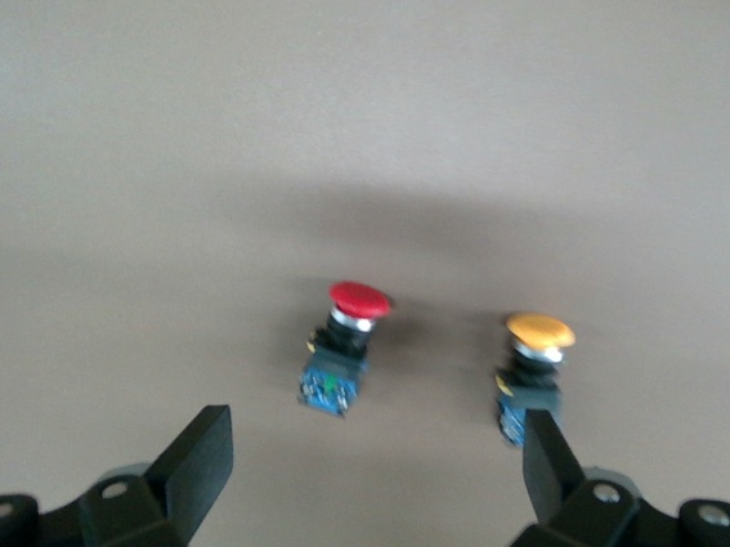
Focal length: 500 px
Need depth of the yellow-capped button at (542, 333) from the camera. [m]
0.310m
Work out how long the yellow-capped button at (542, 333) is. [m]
0.043m
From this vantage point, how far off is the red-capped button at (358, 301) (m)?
0.305m
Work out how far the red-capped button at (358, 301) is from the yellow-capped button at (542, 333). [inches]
4.6in
